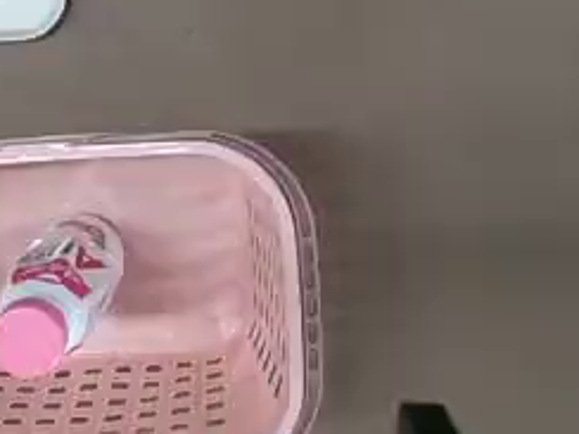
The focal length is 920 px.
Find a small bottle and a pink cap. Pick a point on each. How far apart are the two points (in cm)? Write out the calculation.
Small bottle: at (65, 281), depth ~ 52.0 cm
Pink cap: at (32, 328), depth ~ 47.8 cm
Offset in the image plane ~ 2.1 cm
Depth offset = 52.0 - 47.8 = 4.2 cm
Distance = sqrt(offset in the image plane**2 + depth offset**2) = sqrt(2.1**2 + 4.2**2) = 4.7 cm
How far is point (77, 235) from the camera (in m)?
0.609
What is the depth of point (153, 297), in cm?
67.5
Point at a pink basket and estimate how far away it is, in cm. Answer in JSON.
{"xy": [191, 387], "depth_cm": 62.2}
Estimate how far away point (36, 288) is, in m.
0.500
